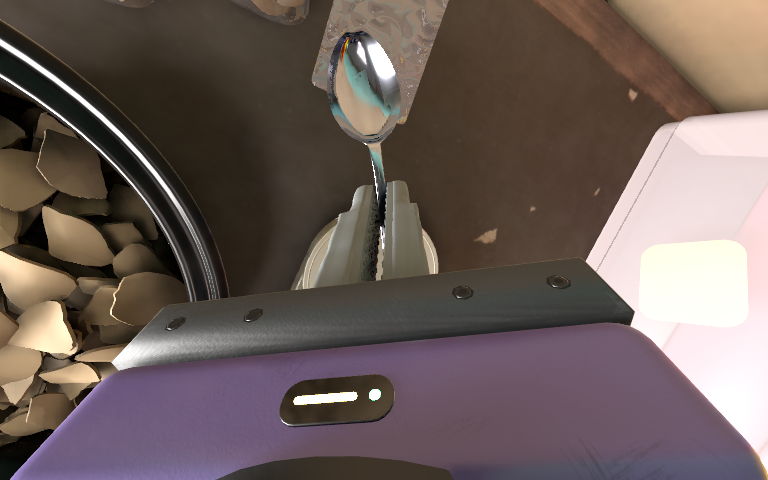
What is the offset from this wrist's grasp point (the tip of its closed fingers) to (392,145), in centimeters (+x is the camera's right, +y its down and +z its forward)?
(0.9, -7.5, 13.2)

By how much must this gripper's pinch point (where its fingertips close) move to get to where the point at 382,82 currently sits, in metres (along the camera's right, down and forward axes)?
(-0.001, -0.072, -0.001)

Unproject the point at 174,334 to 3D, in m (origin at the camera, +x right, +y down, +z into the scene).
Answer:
(-0.050, 0.023, 0.072)

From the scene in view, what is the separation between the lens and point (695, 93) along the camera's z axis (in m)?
0.421

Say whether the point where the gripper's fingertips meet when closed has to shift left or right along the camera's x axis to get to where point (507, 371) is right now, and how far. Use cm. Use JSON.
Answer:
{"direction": "right", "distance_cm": 2.0}

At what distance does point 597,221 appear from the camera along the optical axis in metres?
0.438

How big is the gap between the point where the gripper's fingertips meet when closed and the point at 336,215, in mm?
145

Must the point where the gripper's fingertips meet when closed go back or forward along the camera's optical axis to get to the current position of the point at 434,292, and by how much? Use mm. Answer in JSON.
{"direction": "back", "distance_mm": 114}

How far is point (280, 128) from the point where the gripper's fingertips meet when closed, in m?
0.157

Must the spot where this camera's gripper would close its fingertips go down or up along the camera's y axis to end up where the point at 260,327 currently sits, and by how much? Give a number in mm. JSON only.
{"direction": "down", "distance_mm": 44}

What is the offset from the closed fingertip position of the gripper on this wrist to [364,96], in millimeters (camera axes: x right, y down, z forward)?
(-12, -65, 2)

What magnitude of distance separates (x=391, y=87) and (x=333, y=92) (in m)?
0.035

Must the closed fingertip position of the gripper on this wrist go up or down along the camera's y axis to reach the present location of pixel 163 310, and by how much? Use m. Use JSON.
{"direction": "down", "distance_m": 0.043}

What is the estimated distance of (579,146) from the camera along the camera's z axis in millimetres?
388

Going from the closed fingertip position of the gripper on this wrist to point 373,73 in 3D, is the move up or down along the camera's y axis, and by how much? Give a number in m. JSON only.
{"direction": "up", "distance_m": 0.078}

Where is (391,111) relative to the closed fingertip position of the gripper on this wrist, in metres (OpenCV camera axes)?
(0.005, -0.054, -0.001)

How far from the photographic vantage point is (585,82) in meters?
0.363

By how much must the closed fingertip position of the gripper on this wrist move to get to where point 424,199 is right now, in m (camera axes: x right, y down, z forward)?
(0.046, -0.023, 0.161)

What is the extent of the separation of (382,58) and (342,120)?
0.142 feet

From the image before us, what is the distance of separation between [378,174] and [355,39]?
8.0cm
